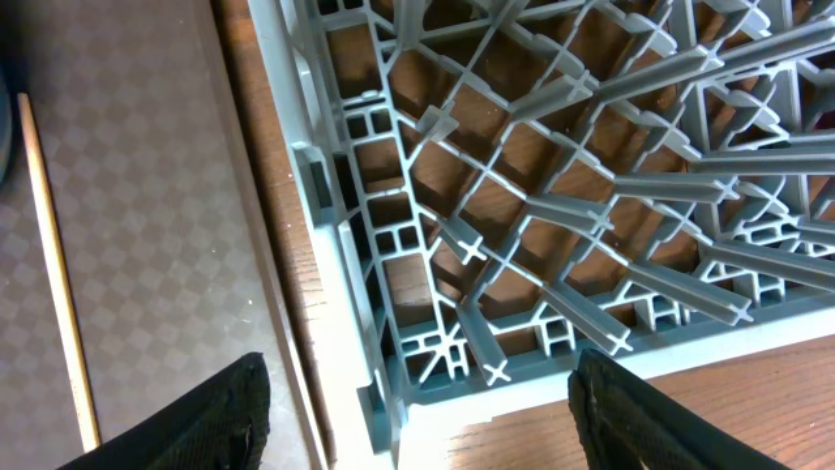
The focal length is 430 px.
Is the stick positioned to the left or right of the gripper in this frame? Use a full sentence. -> Relative to the end effector, the stick falls on the left.
Along the approach direction, how far is the stick past the fingertips, in inches? Use a full sentence. -> In the pointing direction, the distance still to close between the jaws and the stick is 5.8 in.
